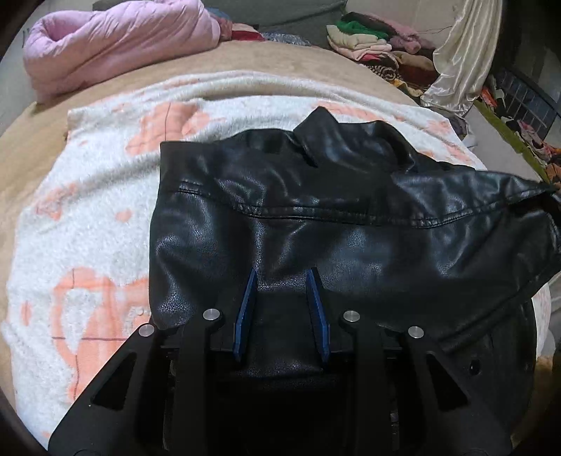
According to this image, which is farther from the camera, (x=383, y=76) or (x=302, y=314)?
(x=383, y=76)

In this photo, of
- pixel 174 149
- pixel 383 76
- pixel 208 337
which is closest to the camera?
pixel 208 337

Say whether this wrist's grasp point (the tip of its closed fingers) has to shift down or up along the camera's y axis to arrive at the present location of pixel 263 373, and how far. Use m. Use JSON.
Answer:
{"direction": "down", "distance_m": 0.025}

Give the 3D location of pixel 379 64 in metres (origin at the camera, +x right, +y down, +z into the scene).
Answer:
(0.702, -1.126, 1.095)

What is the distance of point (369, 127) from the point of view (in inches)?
11.61

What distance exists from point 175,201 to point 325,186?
9.7 centimetres

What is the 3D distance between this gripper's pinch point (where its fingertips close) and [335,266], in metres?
0.035

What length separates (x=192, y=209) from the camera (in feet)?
0.389

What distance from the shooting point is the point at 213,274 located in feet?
0.343

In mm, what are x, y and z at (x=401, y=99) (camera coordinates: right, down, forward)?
(463, -473, 626)

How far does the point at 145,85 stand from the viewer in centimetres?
35.0

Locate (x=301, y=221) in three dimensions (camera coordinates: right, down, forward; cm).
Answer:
(1.3, -0.1, 13.1)

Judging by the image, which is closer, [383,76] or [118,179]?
[118,179]

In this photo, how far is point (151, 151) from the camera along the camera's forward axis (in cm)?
18.5

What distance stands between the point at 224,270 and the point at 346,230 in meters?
0.077

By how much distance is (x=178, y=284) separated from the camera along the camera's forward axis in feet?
0.310

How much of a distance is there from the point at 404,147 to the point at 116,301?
34.3 centimetres

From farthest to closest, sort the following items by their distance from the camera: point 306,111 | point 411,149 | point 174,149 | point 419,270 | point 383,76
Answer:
point 383,76 > point 306,111 > point 411,149 > point 174,149 > point 419,270

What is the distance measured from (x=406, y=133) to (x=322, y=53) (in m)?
1.066

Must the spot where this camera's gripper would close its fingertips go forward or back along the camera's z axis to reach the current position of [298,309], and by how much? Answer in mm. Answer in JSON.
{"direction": "back", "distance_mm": 31}

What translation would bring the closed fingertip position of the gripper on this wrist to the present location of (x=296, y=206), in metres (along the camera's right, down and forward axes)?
(0.010, -0.045, 0.002)

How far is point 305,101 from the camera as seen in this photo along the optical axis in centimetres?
34.1

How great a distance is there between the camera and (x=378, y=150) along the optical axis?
252mm

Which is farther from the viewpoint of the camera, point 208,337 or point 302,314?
point 302,314

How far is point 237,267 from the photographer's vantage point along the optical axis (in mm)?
111

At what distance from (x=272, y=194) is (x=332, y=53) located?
154.9 cm

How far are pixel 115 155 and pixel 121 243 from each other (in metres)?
0.129
